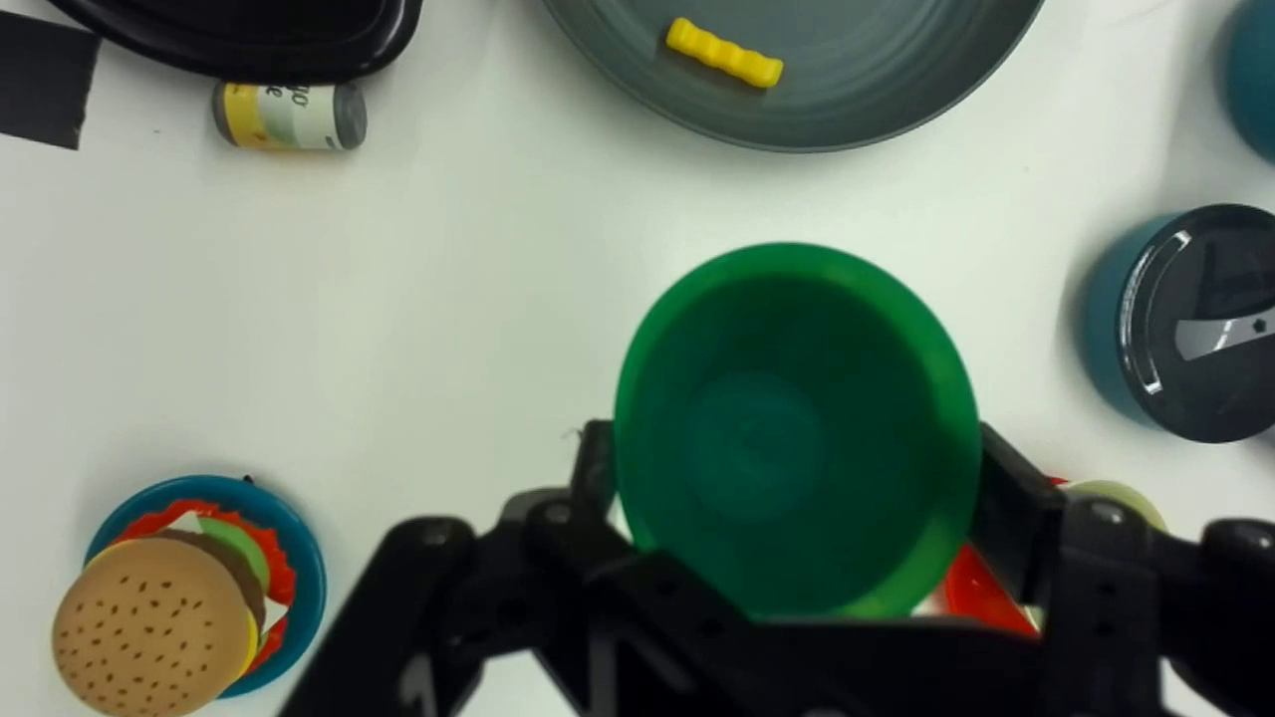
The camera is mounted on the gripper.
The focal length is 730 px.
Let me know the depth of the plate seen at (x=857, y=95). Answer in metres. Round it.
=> 0.34 m.
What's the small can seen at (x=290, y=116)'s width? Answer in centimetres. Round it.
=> Something like 3 cm.
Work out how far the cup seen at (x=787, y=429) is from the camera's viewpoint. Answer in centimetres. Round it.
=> Around 19 cm.
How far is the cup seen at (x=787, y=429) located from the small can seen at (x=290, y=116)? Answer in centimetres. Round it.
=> Just about 24 cm.
